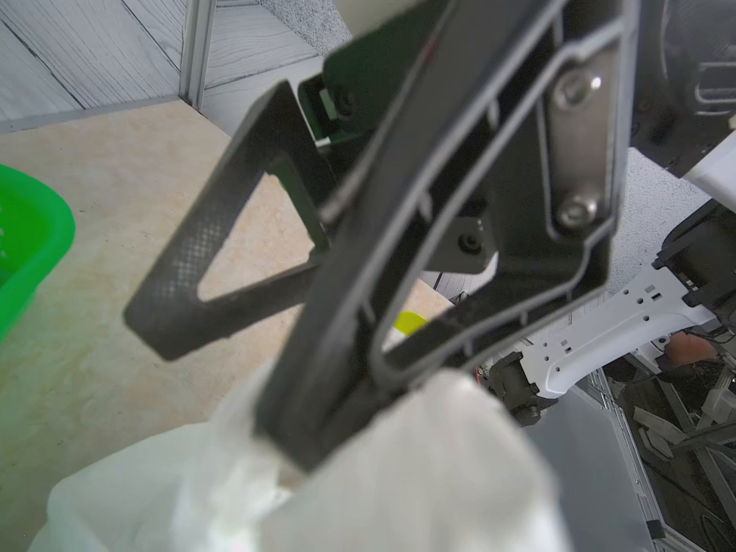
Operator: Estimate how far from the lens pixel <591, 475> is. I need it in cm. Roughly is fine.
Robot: Pixel <591, 475> sits about 57 cm away.
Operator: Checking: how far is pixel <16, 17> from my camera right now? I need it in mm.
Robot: Its depth is about 408 mm.
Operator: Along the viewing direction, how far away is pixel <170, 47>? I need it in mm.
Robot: The camera is 587 mm from pixel <170, 47>.
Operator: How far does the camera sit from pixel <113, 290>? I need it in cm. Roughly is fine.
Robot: 35 cm, roughly.
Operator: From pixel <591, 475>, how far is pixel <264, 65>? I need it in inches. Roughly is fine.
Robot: I'd say 39 in.
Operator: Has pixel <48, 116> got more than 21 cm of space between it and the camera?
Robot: yes
